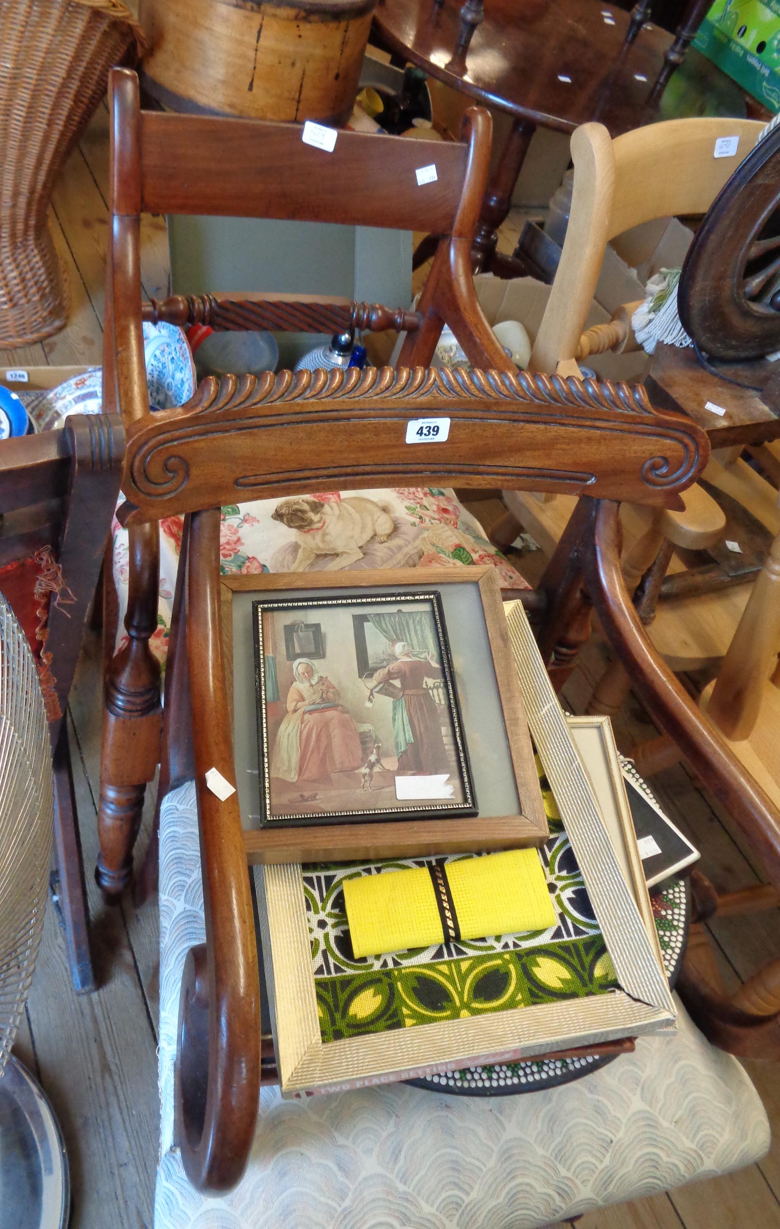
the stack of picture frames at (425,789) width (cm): 42.3
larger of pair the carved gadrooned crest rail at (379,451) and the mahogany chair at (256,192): mahogany chair
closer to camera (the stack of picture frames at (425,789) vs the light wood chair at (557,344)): stack of picture frames
